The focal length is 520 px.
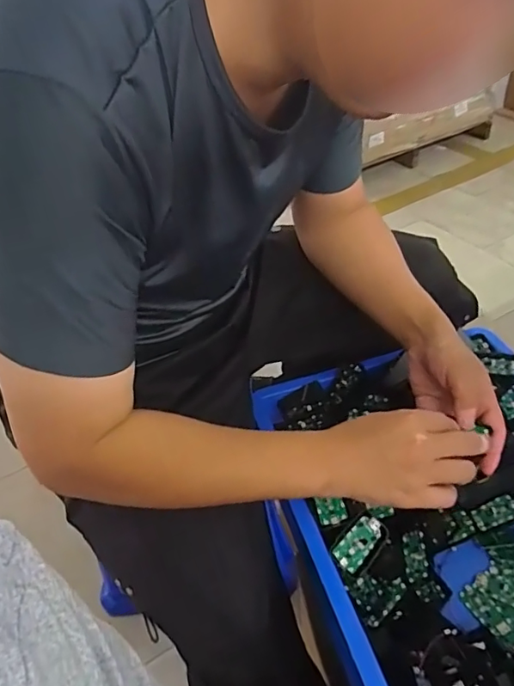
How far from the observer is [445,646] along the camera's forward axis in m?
0.58

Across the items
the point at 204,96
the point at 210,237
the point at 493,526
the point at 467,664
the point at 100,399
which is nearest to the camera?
the point at 204,96

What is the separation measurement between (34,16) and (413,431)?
1.366ft

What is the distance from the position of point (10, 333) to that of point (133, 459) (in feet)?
0.45

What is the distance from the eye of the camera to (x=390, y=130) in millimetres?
2349

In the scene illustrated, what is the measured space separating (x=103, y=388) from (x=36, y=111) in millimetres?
202

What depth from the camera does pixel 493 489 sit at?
0.71m

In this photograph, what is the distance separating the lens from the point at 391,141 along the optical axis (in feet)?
7.92

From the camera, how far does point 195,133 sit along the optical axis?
0.38 metres

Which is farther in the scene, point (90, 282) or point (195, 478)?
point (195, 478)

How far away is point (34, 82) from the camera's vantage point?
0.30 m

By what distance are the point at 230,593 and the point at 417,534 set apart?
23.9 centimetres

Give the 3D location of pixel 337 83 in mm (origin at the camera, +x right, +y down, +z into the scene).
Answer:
(56, -182, 363)

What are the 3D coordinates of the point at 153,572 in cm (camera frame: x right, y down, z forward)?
(-11.8, 26.1, 58.8)

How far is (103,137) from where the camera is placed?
31.6 centimetres

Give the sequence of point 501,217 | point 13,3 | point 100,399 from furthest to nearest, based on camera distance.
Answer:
1. point 501,217
2. point 100,399
3. point 13,3

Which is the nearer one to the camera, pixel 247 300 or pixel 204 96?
pixel 204 96

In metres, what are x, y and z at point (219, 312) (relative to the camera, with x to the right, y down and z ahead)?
(-0.044, -0.036, 0.615)

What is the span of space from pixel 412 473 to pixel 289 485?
109mm

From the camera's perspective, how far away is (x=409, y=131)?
2419 millimetres

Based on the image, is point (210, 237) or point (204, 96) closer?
point (204, 96)

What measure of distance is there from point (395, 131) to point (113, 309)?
233.7cm

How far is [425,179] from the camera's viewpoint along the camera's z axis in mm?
2470
